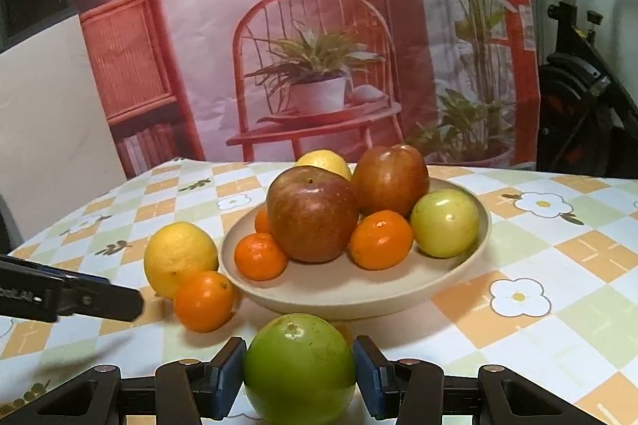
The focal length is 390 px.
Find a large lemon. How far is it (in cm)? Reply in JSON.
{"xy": [180, 255], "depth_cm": 24.5}
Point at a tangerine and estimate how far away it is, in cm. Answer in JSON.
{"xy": [204, 301], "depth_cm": 22.3}
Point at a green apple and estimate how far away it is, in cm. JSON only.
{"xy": [300, 371], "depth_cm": 12.1}
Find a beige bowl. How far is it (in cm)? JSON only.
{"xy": [421, 296], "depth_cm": 19.7}
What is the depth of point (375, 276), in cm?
24.8
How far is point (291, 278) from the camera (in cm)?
26.6
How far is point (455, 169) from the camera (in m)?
0.406
